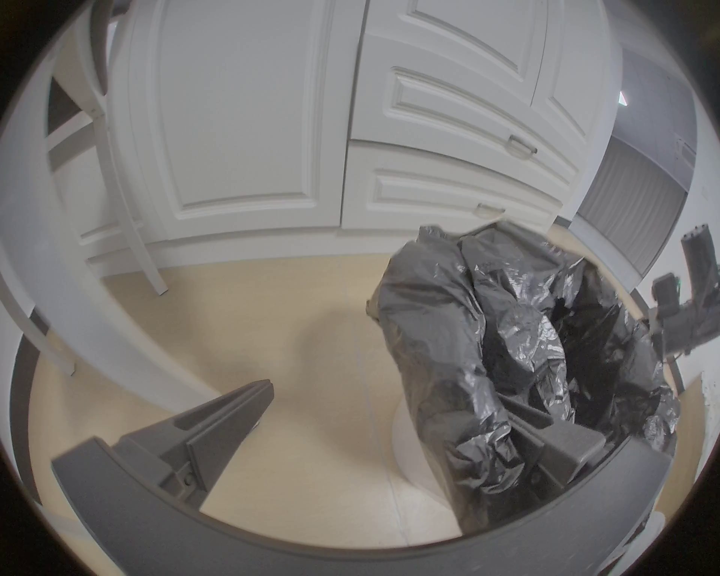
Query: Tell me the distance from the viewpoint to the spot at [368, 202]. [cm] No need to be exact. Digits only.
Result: 38
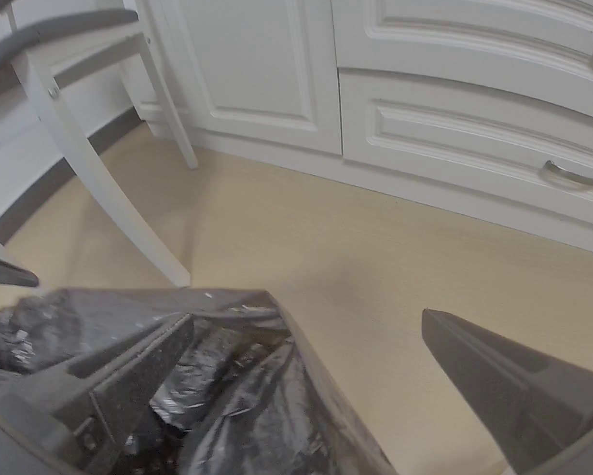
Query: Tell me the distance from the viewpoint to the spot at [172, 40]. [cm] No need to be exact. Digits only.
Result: 42
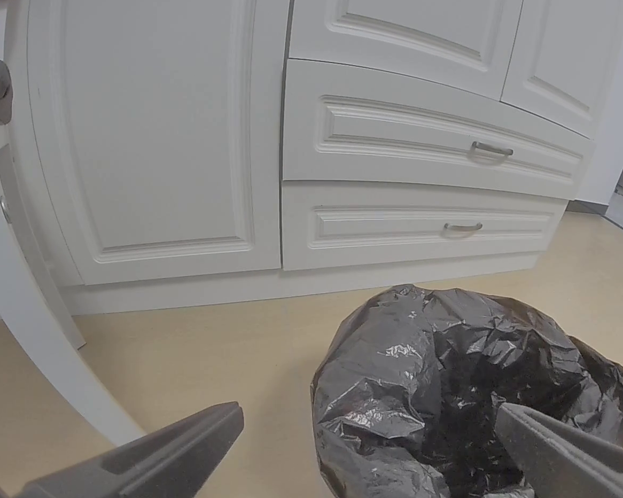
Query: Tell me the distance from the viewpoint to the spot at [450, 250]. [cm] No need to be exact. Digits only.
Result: 60
